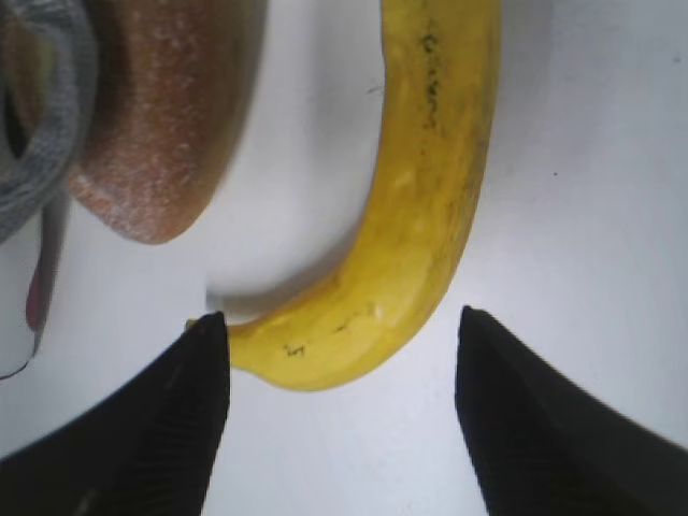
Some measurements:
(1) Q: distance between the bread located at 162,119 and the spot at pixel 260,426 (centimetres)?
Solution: 16
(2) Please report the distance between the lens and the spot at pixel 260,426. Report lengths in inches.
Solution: 10
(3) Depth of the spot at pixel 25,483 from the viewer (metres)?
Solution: 0.06
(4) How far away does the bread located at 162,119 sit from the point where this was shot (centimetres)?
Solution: 19
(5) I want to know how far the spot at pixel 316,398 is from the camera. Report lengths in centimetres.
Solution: 25
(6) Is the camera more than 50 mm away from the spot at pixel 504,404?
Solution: yes
